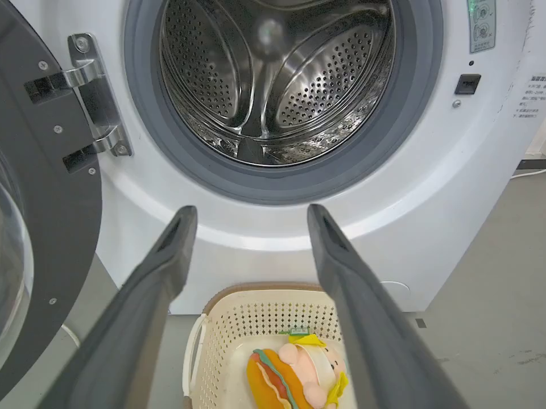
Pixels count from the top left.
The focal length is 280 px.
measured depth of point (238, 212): 42.3 centimetres
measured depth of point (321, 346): 49.4 centimetres
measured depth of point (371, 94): 37.4 centimetres
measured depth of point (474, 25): 27.0 centimetres
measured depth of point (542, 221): 81.8 centimetres
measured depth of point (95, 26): 25.9 centimetres
